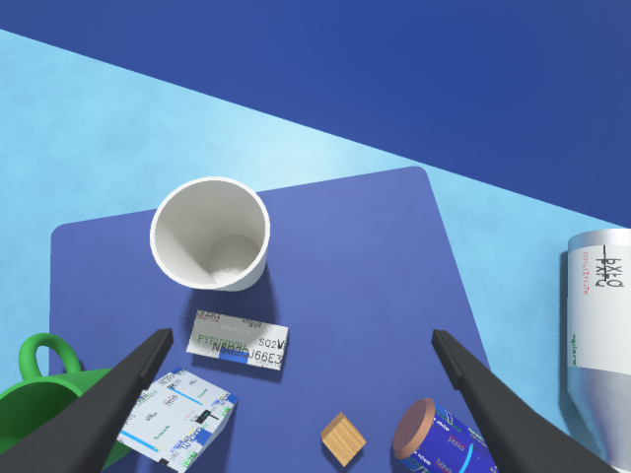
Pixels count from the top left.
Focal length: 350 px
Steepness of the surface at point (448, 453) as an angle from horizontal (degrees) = 0
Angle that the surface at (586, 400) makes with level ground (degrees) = 83
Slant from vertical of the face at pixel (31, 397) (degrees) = 0
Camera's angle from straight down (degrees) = 17
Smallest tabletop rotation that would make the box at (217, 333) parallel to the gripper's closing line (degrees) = 11
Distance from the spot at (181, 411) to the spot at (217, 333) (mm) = 67
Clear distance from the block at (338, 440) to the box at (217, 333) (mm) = 63
